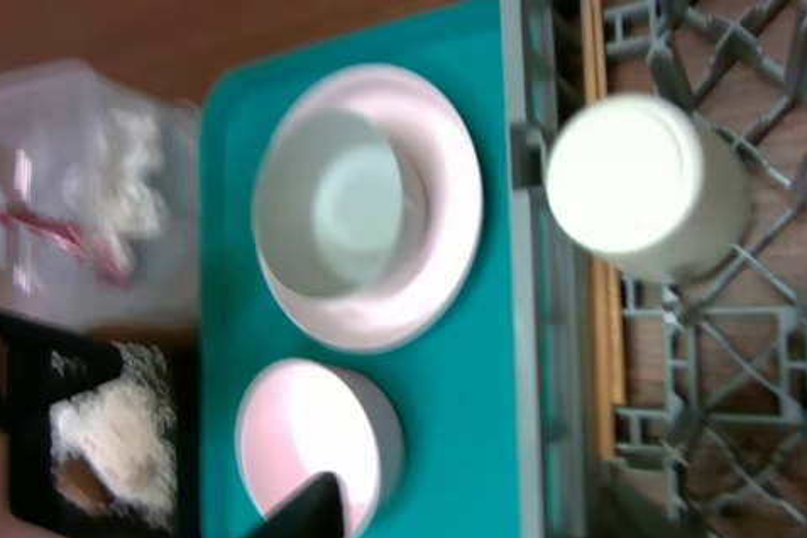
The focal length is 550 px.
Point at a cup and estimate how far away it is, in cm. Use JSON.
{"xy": [642, 176], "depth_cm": 19.1}
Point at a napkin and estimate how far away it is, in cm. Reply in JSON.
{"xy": [119, 170], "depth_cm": 45.2}
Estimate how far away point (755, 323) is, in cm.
26.7
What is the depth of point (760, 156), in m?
0.269
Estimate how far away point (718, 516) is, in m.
0.278
